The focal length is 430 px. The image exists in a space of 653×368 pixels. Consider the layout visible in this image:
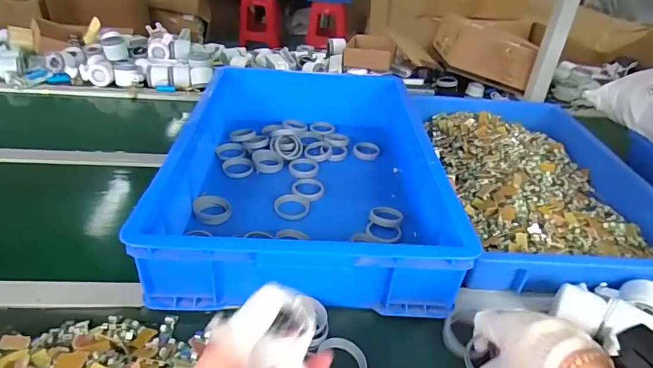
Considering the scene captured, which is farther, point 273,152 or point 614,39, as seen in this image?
point 614,39

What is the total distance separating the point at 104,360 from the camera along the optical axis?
1.500 feet

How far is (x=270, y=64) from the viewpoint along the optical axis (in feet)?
4.16

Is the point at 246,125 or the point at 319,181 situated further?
the point at 246,125

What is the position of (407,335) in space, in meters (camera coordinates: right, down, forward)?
(0.103, 0.192, 0.541)

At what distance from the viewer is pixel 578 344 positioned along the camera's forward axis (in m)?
0.39

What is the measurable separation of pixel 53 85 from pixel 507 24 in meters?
1.69

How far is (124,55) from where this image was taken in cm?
128.6

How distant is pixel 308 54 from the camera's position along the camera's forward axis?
1.35 meters

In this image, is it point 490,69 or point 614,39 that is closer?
point 490,69

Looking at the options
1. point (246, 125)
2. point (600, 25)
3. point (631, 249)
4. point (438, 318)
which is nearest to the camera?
point (438, 318)

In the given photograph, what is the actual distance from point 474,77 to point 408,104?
0.48m

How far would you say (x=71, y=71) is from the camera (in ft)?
4.12

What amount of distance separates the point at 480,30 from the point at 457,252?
3.233 ft

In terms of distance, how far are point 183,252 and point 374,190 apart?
0.41 m

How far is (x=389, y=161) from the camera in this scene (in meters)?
0.91

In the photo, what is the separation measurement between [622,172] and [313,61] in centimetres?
85.0

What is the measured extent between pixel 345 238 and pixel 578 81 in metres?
1.12

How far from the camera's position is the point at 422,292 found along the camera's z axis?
1.797 ft

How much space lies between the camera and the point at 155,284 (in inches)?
20.89

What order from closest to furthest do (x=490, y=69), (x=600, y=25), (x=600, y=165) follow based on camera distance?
(x=600, y=165) < (x=490, y=69) < (x=600, y=25)

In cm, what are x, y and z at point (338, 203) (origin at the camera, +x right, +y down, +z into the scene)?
(2.2, 3.6, 76.1)

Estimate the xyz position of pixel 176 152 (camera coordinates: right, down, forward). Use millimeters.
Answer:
(-229, -49, 652)
